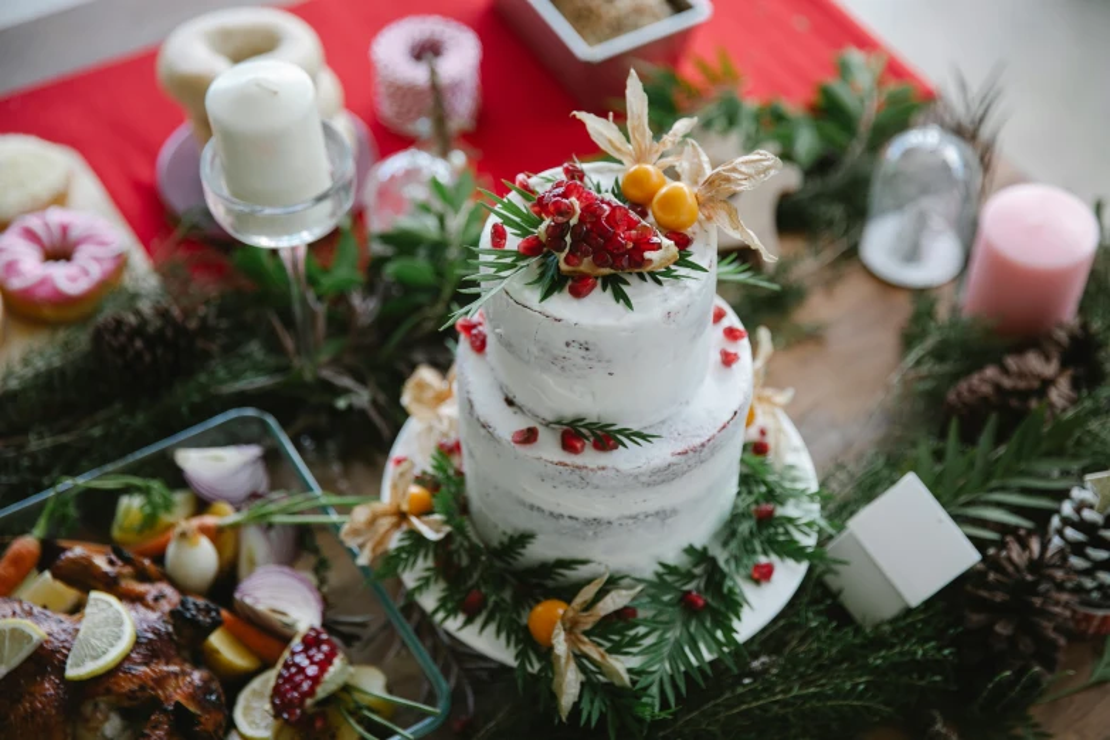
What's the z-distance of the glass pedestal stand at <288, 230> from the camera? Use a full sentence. The camera's distance to the glass pedestal stand at <288, 230> comes out to 110 centimeters.
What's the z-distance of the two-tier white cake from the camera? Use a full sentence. The camera's distance to the two-tier white cake comes out to 94 centimeters.
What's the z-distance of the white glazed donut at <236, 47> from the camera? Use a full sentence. The camera's distance to the white glazed donut at <236, 47> comes out to 128 centimeters.
